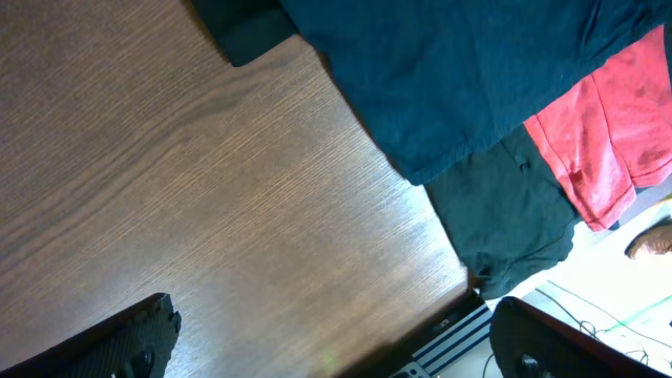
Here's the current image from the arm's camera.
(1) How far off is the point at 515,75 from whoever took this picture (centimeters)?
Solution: 26.7 cm
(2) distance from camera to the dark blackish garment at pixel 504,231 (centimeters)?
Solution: 34.8 cm
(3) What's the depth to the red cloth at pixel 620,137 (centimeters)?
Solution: 32.3 cm
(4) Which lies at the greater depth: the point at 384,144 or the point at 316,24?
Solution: the point at 384,144
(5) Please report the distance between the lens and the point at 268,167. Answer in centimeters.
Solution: 28.0 cm
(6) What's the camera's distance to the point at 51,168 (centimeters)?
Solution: 24.3 cm
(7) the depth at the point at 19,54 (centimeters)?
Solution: 21.5 cm
